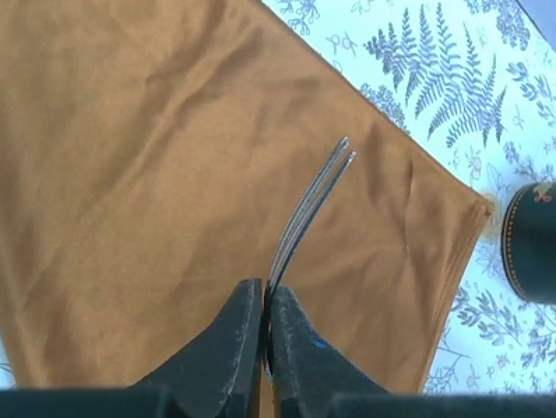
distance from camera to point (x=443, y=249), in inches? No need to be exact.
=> Around 16 inches.
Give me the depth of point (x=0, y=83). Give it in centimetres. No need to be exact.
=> 23 centimetres from the camera.
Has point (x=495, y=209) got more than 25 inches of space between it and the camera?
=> no
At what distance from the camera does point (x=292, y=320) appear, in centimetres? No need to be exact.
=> Maybe 11 centimetres.
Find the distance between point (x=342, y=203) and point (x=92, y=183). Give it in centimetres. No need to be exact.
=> Somewhere around 15 centimetres.
